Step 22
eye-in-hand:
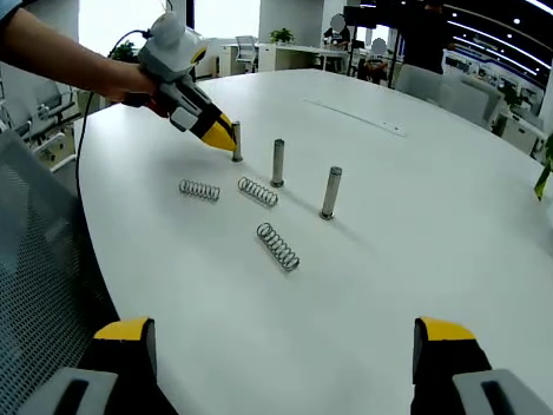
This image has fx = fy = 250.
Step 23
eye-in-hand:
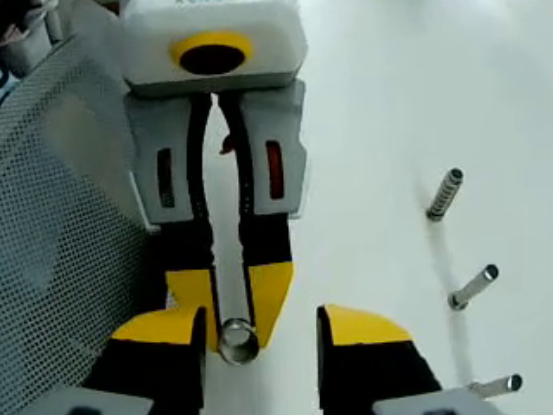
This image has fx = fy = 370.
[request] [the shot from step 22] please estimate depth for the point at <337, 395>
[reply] Roughly 125 millimeters.
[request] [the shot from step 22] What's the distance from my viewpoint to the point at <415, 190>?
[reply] Roughly 316 millimeters.
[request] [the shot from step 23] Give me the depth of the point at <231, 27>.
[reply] Roughly 99 millimeters.
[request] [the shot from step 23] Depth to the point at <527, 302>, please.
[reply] Roughly 250 millimeters.
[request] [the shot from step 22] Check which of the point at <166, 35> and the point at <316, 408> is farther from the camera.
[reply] The point at <166, 35>.
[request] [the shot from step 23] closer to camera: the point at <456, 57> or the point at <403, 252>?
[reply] The point at <403, 252>.
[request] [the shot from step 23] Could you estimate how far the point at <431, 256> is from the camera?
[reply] Roughly 282 millimeters.
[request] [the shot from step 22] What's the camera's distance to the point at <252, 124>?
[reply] Roughly 469 millimeters.
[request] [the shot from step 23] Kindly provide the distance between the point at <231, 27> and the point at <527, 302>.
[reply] Roughly 307 millimeters.
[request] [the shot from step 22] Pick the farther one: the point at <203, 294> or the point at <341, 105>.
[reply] The point at <341, 105>.
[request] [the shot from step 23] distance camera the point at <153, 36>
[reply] Roughly 99 millimeters.
